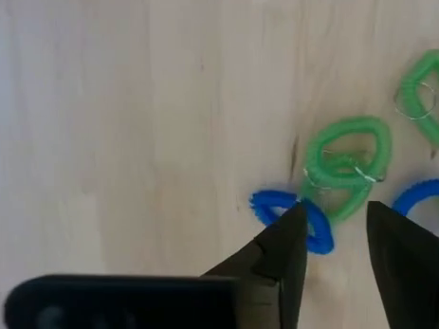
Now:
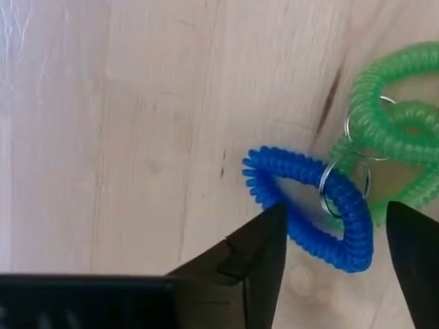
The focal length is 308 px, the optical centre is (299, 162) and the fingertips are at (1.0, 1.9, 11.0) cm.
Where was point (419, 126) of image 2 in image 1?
[346, 165]
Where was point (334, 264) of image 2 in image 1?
[313, 250]
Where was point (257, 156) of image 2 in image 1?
[257, 197]
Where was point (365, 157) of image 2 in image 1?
[319, 188]
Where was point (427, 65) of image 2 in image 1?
[344, 131]
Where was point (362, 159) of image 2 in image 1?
[317, 190]
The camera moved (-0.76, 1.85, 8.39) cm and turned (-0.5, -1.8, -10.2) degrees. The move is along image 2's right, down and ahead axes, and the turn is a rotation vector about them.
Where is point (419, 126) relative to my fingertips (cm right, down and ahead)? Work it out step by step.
In image 1: (346, 165)
Lens distortion: small
Corrected for the turn = (346, 165) rotated by (0.5, 1.8, 10.2) degrees = (355, 172)
Shift in x = 355 − 419 = -64 px
Pixels from centre = 355 − 299 = 56 px
Depth = (focal length × move right − pixels from centre × move ahead) / shift = (308 × (-0.76) − 56 × 8.39) / (-64) = (-234.08 − 469.84) / (-64) = -703.92 / (-64) = 11.0 cm
Right of the camera = (x − centre x) × depth / focal length = (419 − 299) × 11.0 / 308 = 4.3 cm
Down from the camera = (y − centre y) × depth / focal length = (126 − 162) × 11.0 / 308 = -1.3 cm
From the fingertips = (right, down, depth) − fingertips = (4.3, -1.3, 11.0) − (1.0, 1.9, 11.0) = (3.3, -3.2, 0.0) cm
Would the fingertips close on that exact spot? no
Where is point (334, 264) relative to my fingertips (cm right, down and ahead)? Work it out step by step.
In image 1: (313, 250)
Lens distortion: small
Corrected for the turn = (313, 250) rotated by (0.5, 1.8, 10.2) degrees = (307, 249)
Shift in x = 307 − 334 = -27 px
Pixels from centre = 307 − 299 = 8 px
Depth = (focal length × move right − pixels from centre × move ahead) / shift = (308 × (-0.76) − 8 × 8.39) / (-27) = (-234.08 − 67.12) / (-27) = -301.2 / (-27) = 11.2 cm
Right of the camera = (x − centre x) × depth / focal length = (334 − 299) × 11.2 / 308 = 1.3 cm
Down from the camera = (y − centre y) × depth / focal length = (264 − 162) × 11.2 / 308 = 3.7 cm
From the fingertips = (right, down, depth) − fingertips = (1.3, 3.7, 11.2) − (1.0, 1.9, 11.0) = (0.3, 1.8, 0.2) cm
Would the fingertips close on that exact spot? maybe
